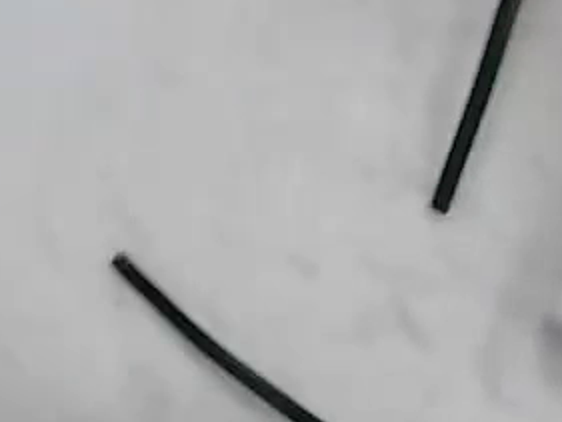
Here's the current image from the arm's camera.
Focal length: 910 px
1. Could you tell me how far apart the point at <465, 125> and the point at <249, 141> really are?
2.0 inches
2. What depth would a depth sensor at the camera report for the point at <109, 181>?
9.0 inches
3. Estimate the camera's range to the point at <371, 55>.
8.4 inches
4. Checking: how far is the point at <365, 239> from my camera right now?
8.5 inches
